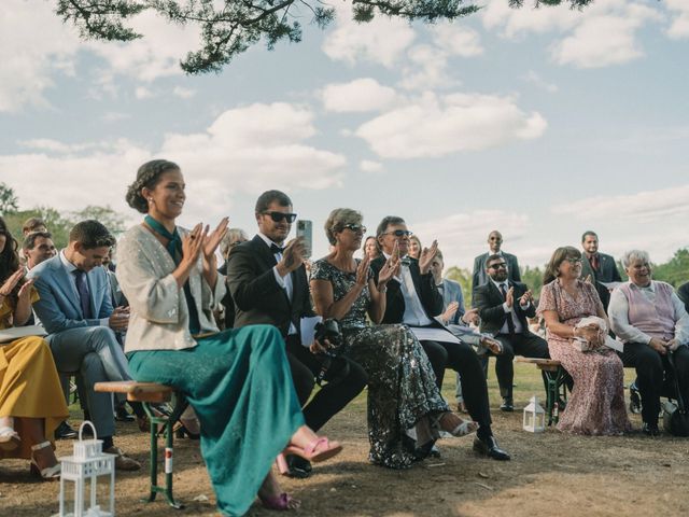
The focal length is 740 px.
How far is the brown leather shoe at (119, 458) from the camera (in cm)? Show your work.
Edge pixels: (104, 449), (137, 470)
Real size across the view ≈ 28.0 cm
Apparent size = √((137 - 104)² + (470 - 449)²) = 39 px
Depth = focal length × real size / apparent size = 740 × 28.0 / 39 = 531.3 cm
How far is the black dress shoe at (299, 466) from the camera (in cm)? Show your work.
Edge pixels: (288, 469), (312, 469)
Real size across the view ≈ 16.7 cm
Apparent size = 312 - 288 = 24 px
Depth = focal length × real size / apparent size = 740 × 16.7 / 24 = 514.9 cm
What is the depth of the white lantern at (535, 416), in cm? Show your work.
Edge pixels: (534, 395), (534, 433)
Real size across the view ≈ 36.4 cm
Apparent size = 433 - 395 = 38 px
Depth = focal length × real size / apparent size = 740 × 36.4 / 38 = 708.8 cm
